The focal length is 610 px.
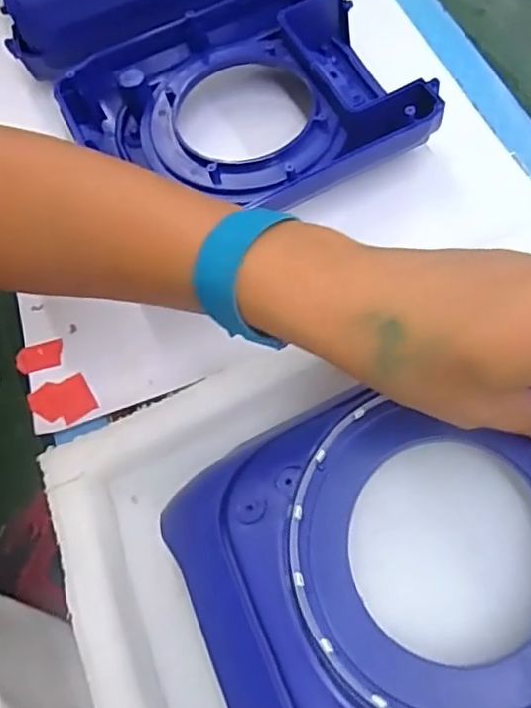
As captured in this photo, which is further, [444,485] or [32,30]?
[32,30]

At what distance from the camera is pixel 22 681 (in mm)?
380

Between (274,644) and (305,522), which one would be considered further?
(305,522)

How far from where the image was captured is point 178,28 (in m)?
0.429

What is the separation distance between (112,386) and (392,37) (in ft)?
1.486

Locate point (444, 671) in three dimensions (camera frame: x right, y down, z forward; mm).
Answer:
(76, 131, 268)

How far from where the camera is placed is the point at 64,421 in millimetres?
376

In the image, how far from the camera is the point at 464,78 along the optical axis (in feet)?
1.420

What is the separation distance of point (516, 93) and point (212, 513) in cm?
36.6

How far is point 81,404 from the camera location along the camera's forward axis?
0.377 meters

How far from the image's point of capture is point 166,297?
11.50 inches

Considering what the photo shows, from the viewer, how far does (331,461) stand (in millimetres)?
303

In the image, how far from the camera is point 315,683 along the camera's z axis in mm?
249

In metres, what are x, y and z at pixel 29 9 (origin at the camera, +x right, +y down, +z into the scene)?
(-0.165, -0.241, 0.419)

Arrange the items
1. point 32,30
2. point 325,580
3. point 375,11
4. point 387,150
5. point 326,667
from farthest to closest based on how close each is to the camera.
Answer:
point 375,11 > point 32,30 > point 387,150 > point 325,580 > point 326,667

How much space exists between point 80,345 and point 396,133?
9.38 inches

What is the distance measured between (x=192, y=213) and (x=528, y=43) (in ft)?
1.199

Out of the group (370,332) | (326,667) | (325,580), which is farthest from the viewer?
(325,580)

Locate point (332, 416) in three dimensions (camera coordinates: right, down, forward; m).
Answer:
(0.033, 0.029, 0.298)

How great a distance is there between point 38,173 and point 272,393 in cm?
15.5

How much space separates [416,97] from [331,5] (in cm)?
12.3

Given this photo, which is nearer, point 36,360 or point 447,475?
point 447,475

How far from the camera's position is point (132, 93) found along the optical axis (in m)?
0.426
